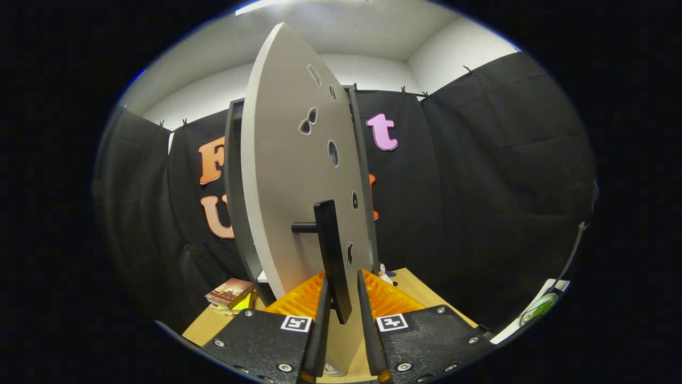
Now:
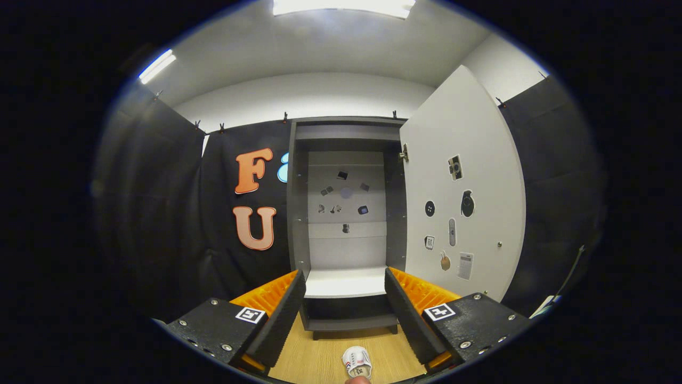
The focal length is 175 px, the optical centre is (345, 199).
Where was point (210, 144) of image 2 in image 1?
[175, 141]
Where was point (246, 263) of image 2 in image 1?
[221, 253]
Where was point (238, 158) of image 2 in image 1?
[201, 149]
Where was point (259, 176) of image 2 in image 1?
[220, 163]
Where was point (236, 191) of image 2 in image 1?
[201, 181]
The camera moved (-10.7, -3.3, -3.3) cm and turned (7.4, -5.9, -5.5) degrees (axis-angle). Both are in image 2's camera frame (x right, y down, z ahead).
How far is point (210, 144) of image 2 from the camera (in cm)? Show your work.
Same point in image 1: (175, 141)
Lens distortion: too large to triangulate
Depth ≈ 91.6 cm
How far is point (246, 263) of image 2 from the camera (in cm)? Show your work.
Same point in image 1: (221, 253)
Lens distortion: too large to triangulate
Depth ≈ 86.4 cm
